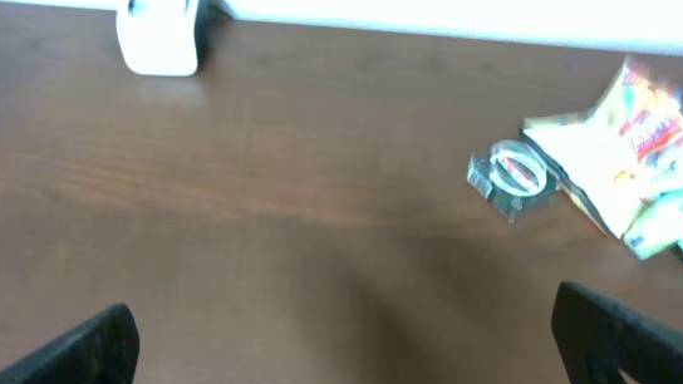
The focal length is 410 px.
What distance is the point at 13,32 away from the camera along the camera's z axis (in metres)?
0.545

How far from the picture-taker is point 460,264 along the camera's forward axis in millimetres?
355

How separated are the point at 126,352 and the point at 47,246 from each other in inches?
13.14

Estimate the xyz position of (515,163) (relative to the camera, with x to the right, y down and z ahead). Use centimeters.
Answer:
(17.1, -2.8, 40.2)

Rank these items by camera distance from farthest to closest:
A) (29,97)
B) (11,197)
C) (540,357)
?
(29,97)
(11,197)
(540,357)

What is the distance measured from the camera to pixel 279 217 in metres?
0.376

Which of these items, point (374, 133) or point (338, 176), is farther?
point (374, 133)

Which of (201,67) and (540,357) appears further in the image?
(201,67)

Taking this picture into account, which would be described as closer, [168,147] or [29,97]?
[168,147]

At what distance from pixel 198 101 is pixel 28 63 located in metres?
0.241

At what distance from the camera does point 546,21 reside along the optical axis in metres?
0.566

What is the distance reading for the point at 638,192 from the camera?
383 mm

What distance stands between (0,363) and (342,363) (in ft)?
0.800

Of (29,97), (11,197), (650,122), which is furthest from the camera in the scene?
(29,97)

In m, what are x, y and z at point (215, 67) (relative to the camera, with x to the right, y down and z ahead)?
(-0.162, -0.160, 0.514)

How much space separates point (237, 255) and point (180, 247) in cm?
5.1

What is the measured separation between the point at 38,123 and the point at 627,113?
2.124 feet

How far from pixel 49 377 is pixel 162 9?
1.639 ft

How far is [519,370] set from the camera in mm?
302

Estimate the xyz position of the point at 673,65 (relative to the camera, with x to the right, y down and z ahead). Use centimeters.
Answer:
(47.6, -18.1, 58.4)

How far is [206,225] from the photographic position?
0.366m

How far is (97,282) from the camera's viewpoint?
0.327 m

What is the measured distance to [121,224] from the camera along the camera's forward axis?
362mm
